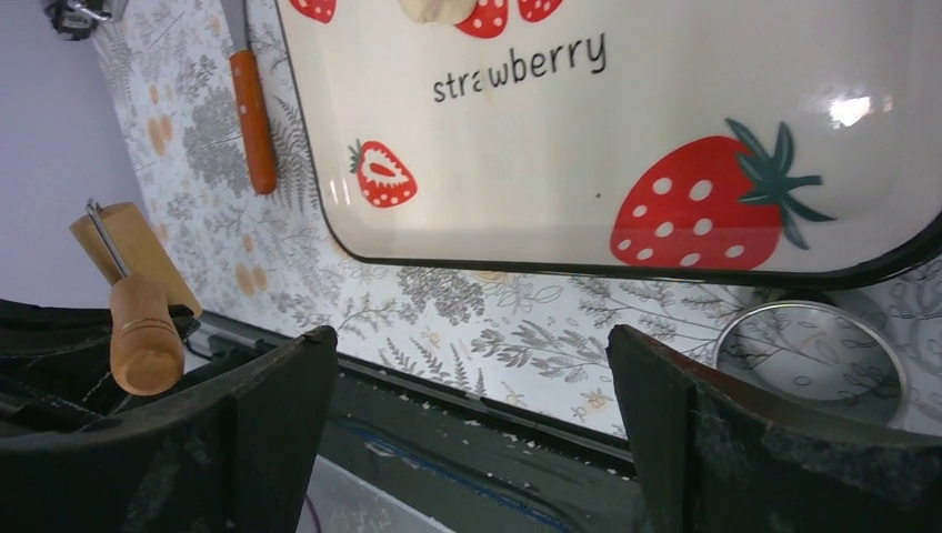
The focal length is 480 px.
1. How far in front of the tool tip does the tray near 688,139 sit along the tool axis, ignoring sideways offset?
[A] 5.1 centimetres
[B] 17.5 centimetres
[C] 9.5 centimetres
[C] 9.5 centimetres
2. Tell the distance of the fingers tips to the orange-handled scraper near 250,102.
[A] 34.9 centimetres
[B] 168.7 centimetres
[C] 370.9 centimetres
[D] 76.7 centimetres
[A] 34.9 centimetres
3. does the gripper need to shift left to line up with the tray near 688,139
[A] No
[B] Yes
[A] No
